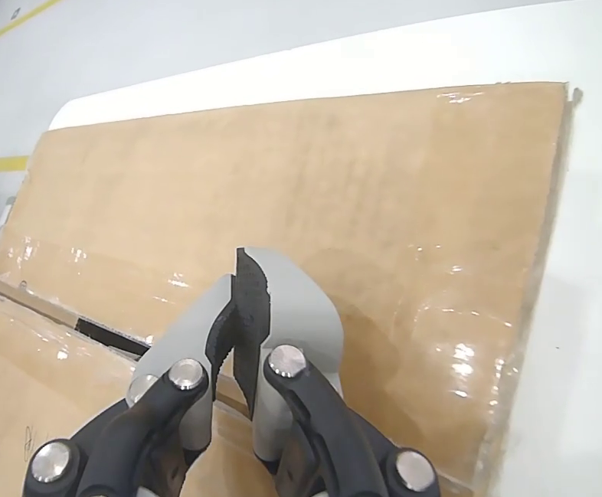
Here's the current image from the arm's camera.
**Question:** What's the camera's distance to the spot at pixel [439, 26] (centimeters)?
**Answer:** 34.9

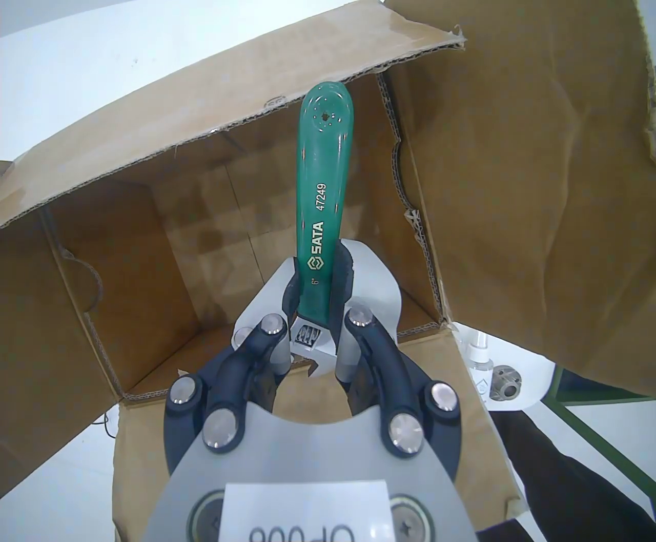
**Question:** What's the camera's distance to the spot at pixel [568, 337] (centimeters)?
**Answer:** 10.5

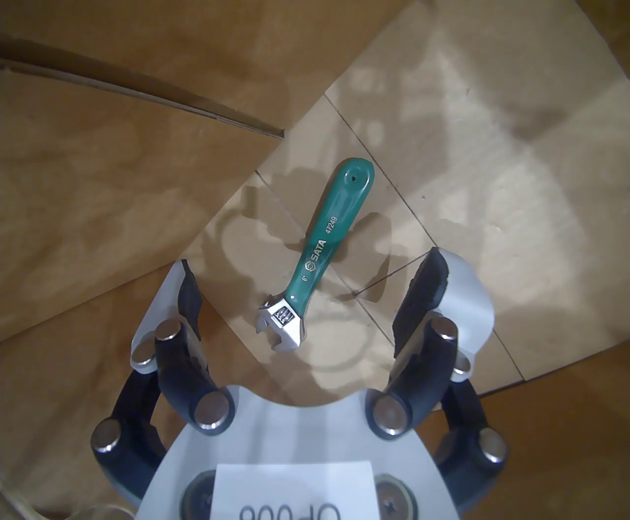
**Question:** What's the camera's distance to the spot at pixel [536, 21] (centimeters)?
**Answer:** 23.2

